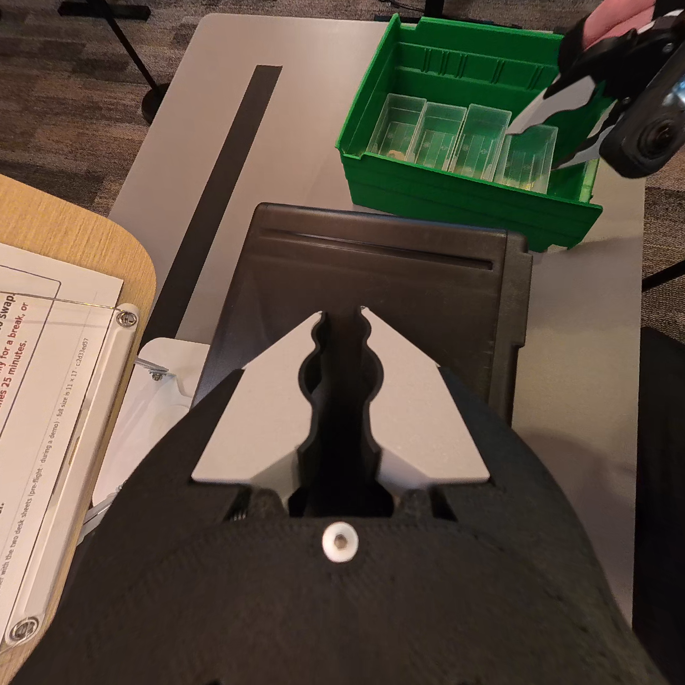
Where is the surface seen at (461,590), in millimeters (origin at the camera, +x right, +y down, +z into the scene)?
(18, 38, 44)

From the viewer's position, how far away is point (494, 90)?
387mm

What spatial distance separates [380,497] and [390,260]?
0.121m

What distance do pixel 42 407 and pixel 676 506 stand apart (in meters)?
0.583

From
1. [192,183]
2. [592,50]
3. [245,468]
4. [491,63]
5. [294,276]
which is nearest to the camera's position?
[245,468]

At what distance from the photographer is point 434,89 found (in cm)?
41.0

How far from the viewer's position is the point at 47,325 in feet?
0.635

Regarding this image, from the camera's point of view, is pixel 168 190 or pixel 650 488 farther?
pixel 168 190

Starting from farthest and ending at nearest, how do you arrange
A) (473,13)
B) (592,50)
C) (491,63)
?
(473,13), (491,63), (592,50)

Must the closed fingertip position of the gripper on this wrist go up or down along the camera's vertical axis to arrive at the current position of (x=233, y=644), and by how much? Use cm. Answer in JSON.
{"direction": "down", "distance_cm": 5.6}

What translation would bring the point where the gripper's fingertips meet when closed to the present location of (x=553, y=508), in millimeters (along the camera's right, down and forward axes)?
(42, 49, -94)

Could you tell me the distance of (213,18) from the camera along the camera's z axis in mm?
540

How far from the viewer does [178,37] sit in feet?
5.041

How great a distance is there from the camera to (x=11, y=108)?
59.97 inches

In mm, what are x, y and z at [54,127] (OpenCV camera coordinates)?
(-1467, -1098, 1465)

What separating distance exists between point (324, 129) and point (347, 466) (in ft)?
1.674

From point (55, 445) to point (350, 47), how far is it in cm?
67.8

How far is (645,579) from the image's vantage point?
29.2cm

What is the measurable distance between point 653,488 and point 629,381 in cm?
11.8

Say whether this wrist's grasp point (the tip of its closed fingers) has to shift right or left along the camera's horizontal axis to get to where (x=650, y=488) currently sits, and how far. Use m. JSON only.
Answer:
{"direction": "right", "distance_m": 0.342}

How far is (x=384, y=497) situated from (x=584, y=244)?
1.413 feet

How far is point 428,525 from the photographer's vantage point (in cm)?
5.1

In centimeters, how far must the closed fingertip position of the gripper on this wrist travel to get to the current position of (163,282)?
37.8

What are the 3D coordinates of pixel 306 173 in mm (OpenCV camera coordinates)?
(-55, -258, 439)

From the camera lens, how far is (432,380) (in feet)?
0.293

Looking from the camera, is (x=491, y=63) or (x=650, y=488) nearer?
(x=650, y=488)

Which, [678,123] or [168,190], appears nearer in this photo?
[678,123]
